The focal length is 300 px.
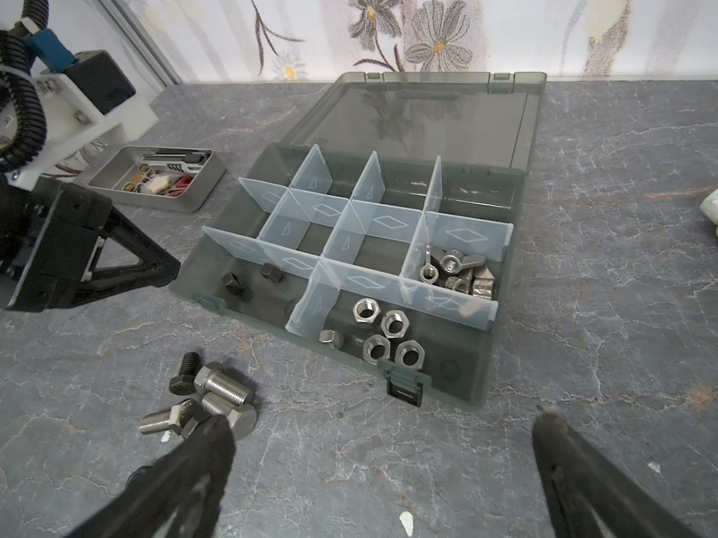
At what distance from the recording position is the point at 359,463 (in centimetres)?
23.4

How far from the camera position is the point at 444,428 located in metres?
0.228

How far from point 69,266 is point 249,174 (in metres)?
0.213

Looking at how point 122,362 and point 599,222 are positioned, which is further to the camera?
point 122,362

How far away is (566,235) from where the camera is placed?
0.901 ft

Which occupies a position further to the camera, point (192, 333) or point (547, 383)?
point (192, 333)

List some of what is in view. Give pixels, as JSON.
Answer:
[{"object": "organizer box", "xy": [485, 372]}]

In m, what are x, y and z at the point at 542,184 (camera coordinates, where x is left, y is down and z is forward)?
(-0.196, -0.083, 0.309)

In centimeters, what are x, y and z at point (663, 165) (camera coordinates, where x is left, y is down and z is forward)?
(-30.5, -9.7, 28.2)

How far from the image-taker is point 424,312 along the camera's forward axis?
267mm

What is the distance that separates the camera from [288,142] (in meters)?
0.424

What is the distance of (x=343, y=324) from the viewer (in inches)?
11.39

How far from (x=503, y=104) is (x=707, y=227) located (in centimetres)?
24.2

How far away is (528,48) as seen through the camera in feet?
1.302

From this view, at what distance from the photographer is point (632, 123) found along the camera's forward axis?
0.314 meters

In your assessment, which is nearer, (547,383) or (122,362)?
(547,383)

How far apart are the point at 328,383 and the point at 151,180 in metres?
0.420

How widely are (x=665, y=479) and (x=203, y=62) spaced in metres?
0.862
